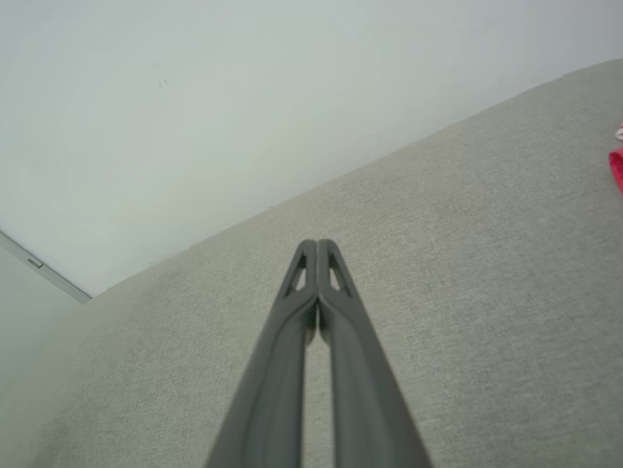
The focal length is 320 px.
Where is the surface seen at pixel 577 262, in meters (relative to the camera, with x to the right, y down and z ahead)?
(0.175, 0.019, 0.202)

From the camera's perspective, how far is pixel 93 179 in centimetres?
71.5

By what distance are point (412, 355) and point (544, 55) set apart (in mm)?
586

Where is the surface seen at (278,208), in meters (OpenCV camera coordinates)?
(-0.054, -0.041, 0.509)

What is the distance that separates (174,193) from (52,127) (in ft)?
0.904

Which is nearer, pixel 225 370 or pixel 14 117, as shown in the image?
pixel 225 370

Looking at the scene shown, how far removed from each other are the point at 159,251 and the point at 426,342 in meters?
0.781

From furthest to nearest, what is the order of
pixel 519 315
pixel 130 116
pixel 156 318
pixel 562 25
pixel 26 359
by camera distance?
pixel 26 359 > pixel 130 116 > pixel 562 25 > pixel 156 318 > pixel 519 315

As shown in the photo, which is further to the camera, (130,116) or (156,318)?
(130,116)

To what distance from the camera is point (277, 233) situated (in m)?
0.434

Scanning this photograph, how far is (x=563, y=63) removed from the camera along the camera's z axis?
0.519 metres

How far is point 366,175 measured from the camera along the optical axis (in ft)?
1.463

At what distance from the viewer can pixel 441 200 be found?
1.022ft

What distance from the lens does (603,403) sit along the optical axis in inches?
5.93

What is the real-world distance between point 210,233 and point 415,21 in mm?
611

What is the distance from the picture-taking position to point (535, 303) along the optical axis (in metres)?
0.198

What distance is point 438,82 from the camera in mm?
550

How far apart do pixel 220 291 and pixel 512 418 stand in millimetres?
315

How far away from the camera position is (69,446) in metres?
0.323

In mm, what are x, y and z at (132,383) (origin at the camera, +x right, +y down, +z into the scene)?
(-198, 164, 345)

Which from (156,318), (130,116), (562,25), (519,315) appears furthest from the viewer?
(130,116)

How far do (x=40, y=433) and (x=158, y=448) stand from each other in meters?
0.228

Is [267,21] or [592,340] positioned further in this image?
[267,21]
